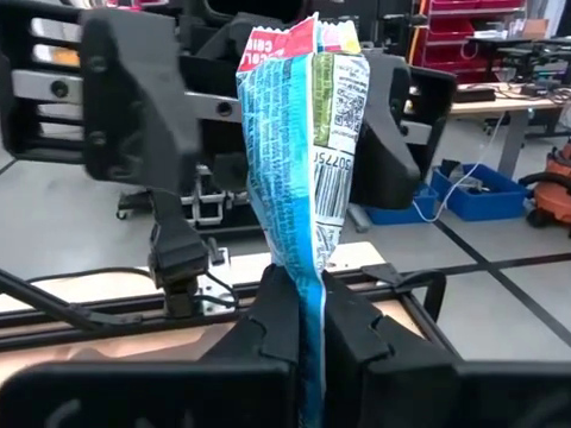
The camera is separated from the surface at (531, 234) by 96.1in.
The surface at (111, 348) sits 22.0in from the camera.
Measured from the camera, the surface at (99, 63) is 5.0in away.
